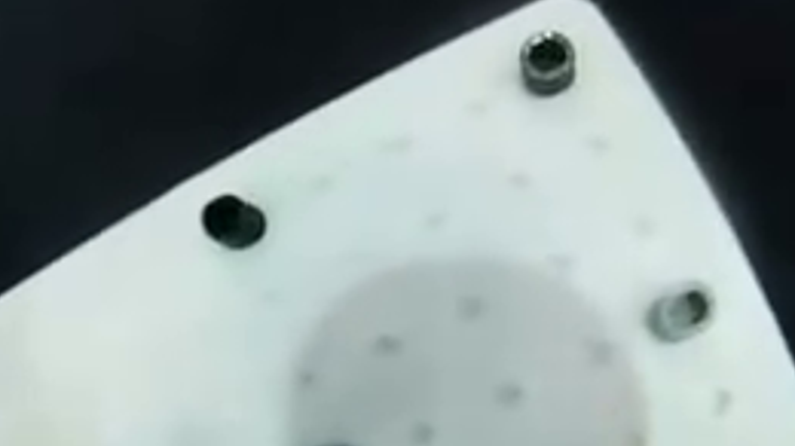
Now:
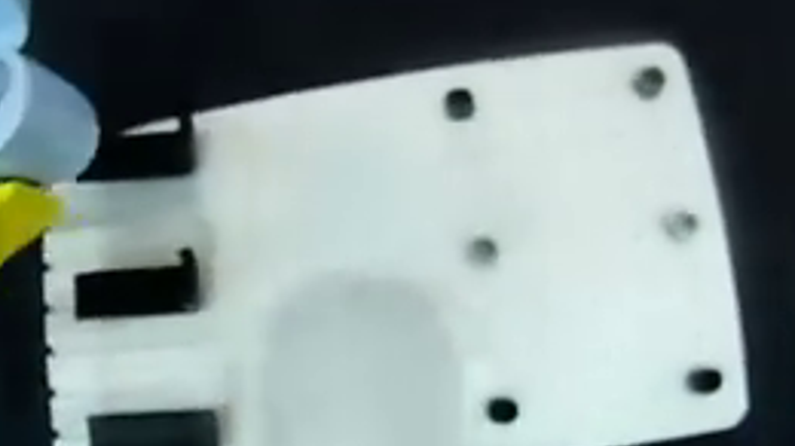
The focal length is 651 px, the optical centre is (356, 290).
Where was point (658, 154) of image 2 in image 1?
[601, 177]
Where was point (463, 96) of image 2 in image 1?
[229, 205]
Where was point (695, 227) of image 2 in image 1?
[701, 305]
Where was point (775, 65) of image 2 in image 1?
out of view
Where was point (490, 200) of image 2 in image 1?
[323, 365]
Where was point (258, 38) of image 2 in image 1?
out of view
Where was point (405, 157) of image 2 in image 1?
[180, 328]
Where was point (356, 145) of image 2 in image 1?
[114, 327]
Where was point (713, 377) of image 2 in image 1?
out of view
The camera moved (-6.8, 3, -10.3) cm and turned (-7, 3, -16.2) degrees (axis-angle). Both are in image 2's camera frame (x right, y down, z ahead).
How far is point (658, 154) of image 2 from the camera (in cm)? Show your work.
In image 1: (601, 177)
Lens distortion: too large to triangulate
Estimated depth ≈ 23.1 cm
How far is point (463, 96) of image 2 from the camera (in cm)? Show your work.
In image 1: (229, 205)
Lens distortion: too large to triangulate
Estimated depth ≈ 24.2 cm
